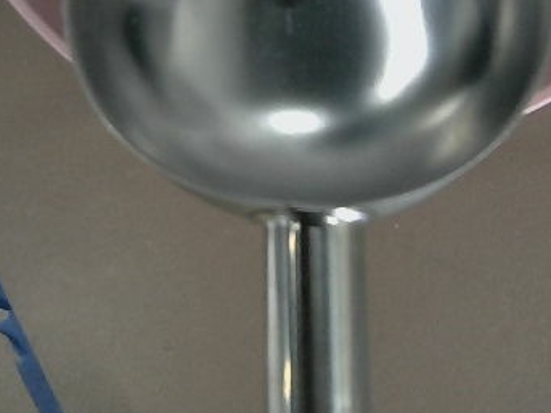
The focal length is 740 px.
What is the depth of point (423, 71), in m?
0.128
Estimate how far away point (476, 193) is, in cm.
27.3
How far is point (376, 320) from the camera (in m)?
0.286
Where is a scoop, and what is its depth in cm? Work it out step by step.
Position in the image: (318, 100)
Edge pixels: (110, 127), (531, 91)
Size in pixels = √((531 − 110)² + (127 − 91)²) = 423 px
Actual size ≈ 7.9 cm
Distance = focal length × actual size / size in pixels = 740 × 7.9 / 423 = 13.8 cm
